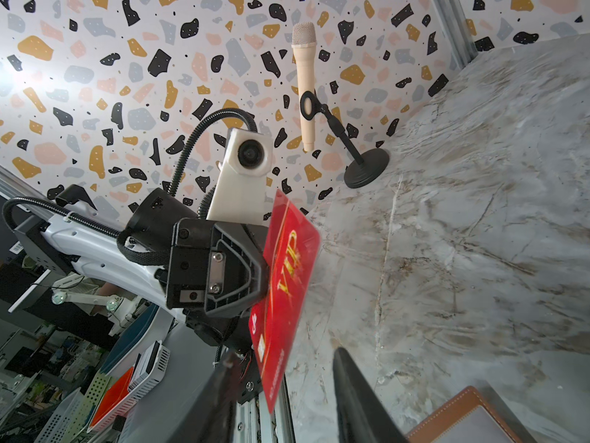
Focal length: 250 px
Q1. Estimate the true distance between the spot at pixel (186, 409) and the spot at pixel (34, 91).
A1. 71.5 centimeters

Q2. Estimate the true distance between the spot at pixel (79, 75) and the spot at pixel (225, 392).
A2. 73.3 centimeters

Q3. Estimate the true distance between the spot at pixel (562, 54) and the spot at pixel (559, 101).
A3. 12.7 centimeters

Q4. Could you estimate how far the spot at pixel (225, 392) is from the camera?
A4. 7.4 centimeters

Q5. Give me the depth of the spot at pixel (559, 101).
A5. 37.8 centimeters

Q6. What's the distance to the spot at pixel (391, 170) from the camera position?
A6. 54.5 centimeters

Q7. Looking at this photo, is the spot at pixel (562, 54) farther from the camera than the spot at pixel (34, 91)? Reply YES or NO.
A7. NO

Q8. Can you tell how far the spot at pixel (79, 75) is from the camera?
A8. 52.9 centimeters

